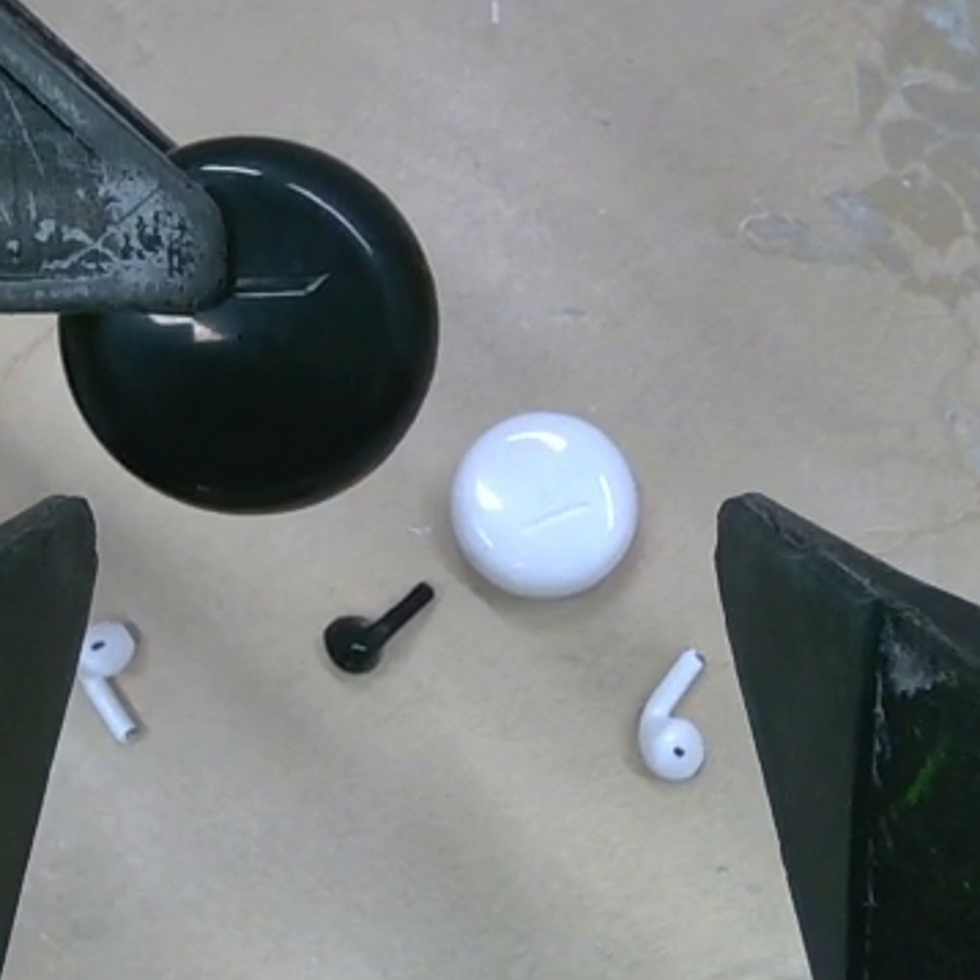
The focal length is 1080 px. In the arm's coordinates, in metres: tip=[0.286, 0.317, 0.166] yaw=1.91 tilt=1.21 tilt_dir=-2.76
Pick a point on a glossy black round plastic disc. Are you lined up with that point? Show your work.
Glossy black round plastic disc: pixel (258, 403)
Going straight down, the gripper lands at: (479, 634)
Error right in the picture ≈ -0.015 m
Error up in the picture ≈ 0.011 m
Picture right, in the arm's axes = (cos(yaw), sin(yaw)) = (cos(1.91), sin(1.91)) = (-0.333, 0.943)
Picture up, in the arm's axes = (-sin(yaw), cos(yaw)) = (-0.943, -0.333)
Move = error right × picture right + error up × picture up = -0.015 × (-0.333, 0.943) + 0.011 × (-0.943, -0.333) = (-0.005, -0.018) m
Target = tip + move = (0.286, 0.317) + (-0.005, -0.018) = (0.281, 0.299) m
Distance to move = √((-0.005)² + (-0.018)²) = 0.019 m
Lined up (within 0.02 m)? 0.019 < 0.02, so yes
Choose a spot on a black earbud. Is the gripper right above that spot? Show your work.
Black earbud: pixel (354, 641)
Going straight down, the gripper lands at: (479, 634)
Error right in the picture ≈ -0.033 m
Error up in the picture ≈ -0.002 m
Picture right, in the arm's axes = (cos(yaw), sin(yaw)) = (cos(1.91), sin(1.91)) = (-0.333, 0.943)
Picture up, in the arm's axes = (-sin(yaw), cos(yaw)) = (-0.943, -0.333)
Move = error right × picture right + error up × picture up = -0.033 × (-0.333, 0.943) + (-0.002) × (-0.943, -0.333) = (0.013, -0.030) m
Target = tip + move = (0.286, 0.317) + (0.013, -0.030) = (0.299, 0.287) m
Distance to move = √(0.013² + (-0.030)²) = 0.033 m
Lined up (within 0.02 m)? 0.033 ≥ 0.02, so no
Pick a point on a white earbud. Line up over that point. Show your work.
White earbud: pixel (672, 745)
Going straight down, the gripper lands at: (479, 634)
Error right in the picture ≈ 0.048 m
Error up in the picture ≈ -0.030 m
Picture right, in the arm's axes = (cos(yaw), sin(yaw)) = (cos(1.91), sin(1.91)) = (-0.333, 0.943)
Picture up, in the arm's axes = (-sin(yaw), cos(yaw)) = (-0.943, -0.333)
Move = error right × picture right + error up × picture up = 0.048 × (-0.333, 0.943) + (-0.030) × (-0.943, -0.333) = (0.012, 0.055) m
Target = tip + move = (0.286, 0.317) + (0.012, 0.055) = (0.298, 0.372) m
Distance to move = √(0.012² + 0.055²) = 0.056 m
Lined up already (within 0.02 m)? 0.056 ≥ 0.02, so no
